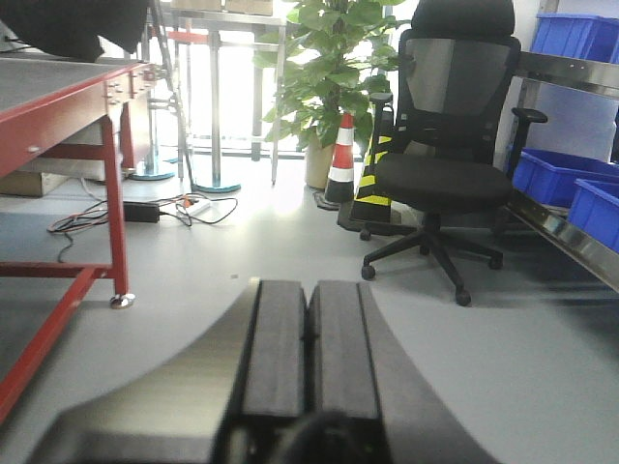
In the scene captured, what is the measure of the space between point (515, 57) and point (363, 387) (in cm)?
218.4

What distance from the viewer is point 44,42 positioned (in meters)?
1.68

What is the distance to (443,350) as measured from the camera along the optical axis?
1574 mm

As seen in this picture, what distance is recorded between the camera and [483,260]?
2186mm

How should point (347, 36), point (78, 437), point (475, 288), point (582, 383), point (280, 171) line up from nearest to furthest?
point (78, 437) < point (582, 383) < point (475, 288) < point (347, 36) < point (280, 171)

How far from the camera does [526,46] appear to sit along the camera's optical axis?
2.06 m

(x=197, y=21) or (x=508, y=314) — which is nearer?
(x=508, y=314)

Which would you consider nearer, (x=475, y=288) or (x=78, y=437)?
(x=78, y=437)

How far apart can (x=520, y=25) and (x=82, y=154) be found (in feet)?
5.84

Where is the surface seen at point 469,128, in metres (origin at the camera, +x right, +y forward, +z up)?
(0.711, 2.074, 0.335)

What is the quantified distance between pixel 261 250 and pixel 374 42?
1.32 meters

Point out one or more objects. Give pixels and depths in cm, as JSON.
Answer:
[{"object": "red-framed table", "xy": [57, 106], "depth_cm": 112.3}]

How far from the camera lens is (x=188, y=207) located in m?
2.50

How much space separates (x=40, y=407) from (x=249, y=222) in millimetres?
1298

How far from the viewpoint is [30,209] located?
95.92 inches

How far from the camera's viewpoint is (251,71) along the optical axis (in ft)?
10.59

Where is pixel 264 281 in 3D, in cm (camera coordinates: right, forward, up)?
(-0.8, 10.8, -1.6)

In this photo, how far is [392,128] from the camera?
7.047ft
